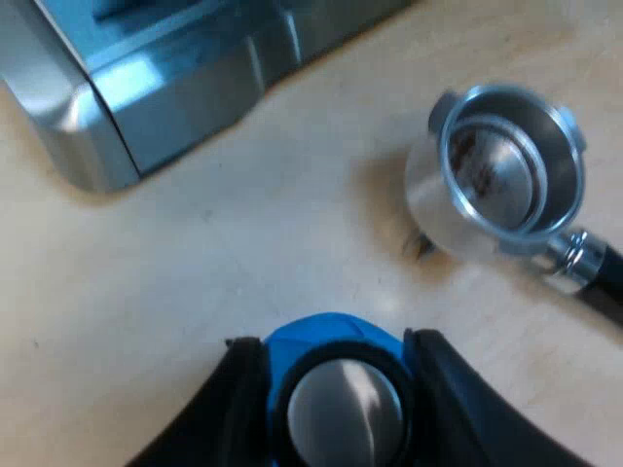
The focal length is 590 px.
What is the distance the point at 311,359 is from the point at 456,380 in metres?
0.024

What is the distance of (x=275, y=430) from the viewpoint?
0.317 ft

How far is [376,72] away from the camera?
289 mm

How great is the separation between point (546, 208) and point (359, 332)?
114 millimetres

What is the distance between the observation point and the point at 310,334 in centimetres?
14.6

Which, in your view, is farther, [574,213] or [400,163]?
[400,163]

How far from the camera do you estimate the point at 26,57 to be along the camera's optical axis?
19.9cm

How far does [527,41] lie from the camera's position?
0.311 metres

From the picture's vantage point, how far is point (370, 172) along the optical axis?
27.3 cm

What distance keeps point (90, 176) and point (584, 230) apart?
0.196 meters

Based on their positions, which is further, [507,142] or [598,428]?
[598,428]

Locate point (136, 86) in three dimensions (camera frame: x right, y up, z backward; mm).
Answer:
(-63, 56, -205)

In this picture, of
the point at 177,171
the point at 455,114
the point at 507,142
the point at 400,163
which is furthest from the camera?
the point at 400,163

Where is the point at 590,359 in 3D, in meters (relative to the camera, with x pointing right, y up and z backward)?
(0.121, -0.050, -0.266)

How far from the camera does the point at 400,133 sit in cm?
28.2

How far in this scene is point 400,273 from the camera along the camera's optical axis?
0.261 meters

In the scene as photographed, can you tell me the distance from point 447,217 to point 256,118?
10.8 cm
